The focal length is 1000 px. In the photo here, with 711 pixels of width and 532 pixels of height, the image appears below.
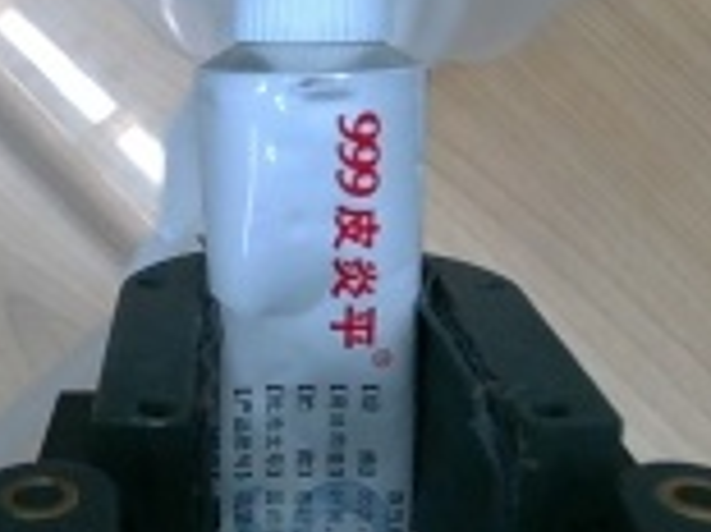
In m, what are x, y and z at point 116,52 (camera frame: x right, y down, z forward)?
(-0.072, -0.064, 0.295)

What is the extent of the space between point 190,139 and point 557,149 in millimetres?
107

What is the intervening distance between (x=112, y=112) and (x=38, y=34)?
0.035 metres

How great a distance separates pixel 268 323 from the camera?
0.299ft

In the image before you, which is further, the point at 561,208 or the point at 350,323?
the point at 561,208

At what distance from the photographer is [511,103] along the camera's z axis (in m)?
0.302

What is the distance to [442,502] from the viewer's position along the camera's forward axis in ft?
0.299

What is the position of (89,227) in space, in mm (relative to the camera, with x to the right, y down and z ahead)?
(-77, -11, 281)

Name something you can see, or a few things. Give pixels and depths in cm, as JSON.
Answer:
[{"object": "white tube", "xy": [291, 346], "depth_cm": 9.1}]

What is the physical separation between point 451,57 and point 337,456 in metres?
0.227

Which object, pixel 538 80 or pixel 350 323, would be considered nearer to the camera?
pixel 350 323

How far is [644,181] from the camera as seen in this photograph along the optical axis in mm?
299

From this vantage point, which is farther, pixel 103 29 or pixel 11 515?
pixel 103 29

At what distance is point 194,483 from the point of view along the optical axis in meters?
0.075

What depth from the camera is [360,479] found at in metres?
0.094

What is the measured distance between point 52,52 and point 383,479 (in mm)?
235

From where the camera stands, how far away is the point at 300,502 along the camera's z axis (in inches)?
3.66

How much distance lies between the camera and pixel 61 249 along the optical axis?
0.278 meters
